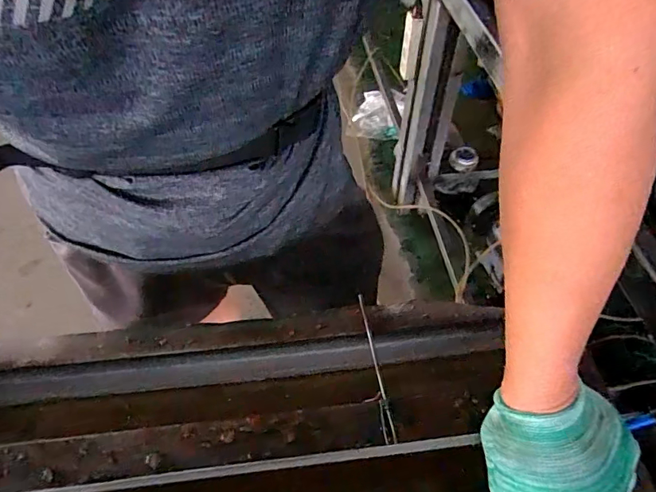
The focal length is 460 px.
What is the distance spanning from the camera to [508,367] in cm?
33.7

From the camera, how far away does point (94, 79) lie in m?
0.254

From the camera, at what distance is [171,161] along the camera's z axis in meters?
0.376

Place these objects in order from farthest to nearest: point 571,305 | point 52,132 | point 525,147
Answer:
1. point 52,132
2. point 571,305
3. point 525,147

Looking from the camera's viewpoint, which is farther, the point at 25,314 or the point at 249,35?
the point at 25,314

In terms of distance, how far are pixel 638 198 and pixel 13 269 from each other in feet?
6.198

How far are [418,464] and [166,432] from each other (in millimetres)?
310

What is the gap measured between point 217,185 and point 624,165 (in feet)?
0.991

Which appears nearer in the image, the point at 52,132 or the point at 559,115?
the point at 559,115

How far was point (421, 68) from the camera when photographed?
1.209 meters

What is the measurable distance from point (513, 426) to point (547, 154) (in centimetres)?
20.9

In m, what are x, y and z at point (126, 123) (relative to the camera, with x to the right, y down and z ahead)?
(-0.134, -0.081, 0.303)

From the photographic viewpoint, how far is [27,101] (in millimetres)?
258

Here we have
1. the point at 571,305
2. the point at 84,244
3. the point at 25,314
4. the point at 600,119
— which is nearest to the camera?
the point at 600,119

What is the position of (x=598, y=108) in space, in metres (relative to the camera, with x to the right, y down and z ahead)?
(0.121, -0.061, 0.204)

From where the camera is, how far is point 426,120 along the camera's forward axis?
131.4 cm

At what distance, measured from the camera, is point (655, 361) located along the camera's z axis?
506 mm

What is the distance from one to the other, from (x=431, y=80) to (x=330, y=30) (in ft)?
3.317

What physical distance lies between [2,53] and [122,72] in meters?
0.056

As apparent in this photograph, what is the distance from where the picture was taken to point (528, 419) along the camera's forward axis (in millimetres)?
330

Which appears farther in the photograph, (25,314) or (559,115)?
(25,314)

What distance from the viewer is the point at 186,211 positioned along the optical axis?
41.0 centimetres

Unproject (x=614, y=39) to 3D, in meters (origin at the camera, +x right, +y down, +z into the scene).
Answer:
(0.122, -0.088, 0.195)
